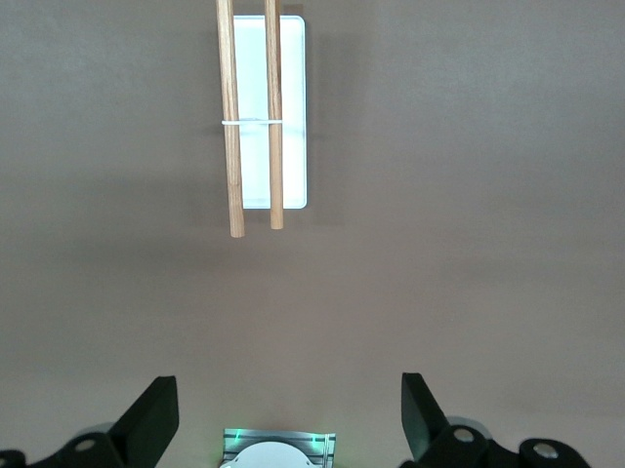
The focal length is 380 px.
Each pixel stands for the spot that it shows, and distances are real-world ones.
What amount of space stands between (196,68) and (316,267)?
0.310 meters

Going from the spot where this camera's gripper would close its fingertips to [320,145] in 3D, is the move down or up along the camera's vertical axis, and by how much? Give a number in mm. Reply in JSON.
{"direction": "up", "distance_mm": 186}

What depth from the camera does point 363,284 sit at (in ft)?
1.855

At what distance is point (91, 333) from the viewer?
23.13 inches

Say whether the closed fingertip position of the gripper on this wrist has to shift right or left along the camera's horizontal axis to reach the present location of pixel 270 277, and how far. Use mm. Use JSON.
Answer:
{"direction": "left", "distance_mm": 56}

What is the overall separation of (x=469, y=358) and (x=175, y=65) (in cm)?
60.5

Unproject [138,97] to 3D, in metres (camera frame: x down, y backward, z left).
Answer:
(-0.182, -0.486, 0.229)

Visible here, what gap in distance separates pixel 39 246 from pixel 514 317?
2.356 ft

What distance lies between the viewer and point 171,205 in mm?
528

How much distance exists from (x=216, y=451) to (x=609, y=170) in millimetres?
759

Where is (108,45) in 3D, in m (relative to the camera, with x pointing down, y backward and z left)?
(-0.241, -0.467, 0.257)

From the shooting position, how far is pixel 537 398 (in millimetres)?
628

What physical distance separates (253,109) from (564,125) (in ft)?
1.350

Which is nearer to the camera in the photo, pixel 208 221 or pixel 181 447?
pixel 208 221

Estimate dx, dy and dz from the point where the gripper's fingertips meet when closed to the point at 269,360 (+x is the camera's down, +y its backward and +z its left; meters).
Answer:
(0.133, -0.439, 0.064)

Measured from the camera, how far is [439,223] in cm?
53.8

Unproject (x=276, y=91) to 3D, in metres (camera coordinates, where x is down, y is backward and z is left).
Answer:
(-0.149, -0.383, 0.039)

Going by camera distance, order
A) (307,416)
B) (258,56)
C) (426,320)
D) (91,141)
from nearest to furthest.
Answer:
1. (258,56)
2. (91,141)
3. (426,320)
4. (307,416)

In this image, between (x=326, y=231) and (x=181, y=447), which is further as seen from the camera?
(x=181, y=447)

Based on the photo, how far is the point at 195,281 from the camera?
562mm

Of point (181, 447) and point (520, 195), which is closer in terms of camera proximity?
point (520, 195)

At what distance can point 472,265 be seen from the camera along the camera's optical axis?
557mm

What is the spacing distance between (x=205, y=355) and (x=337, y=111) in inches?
16.55

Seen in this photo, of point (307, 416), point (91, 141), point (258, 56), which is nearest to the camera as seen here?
point (258, 56)

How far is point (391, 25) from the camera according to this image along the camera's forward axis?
18.20 inches

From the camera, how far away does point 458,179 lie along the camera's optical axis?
0.519 m

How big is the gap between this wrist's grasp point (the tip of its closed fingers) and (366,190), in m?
0.389
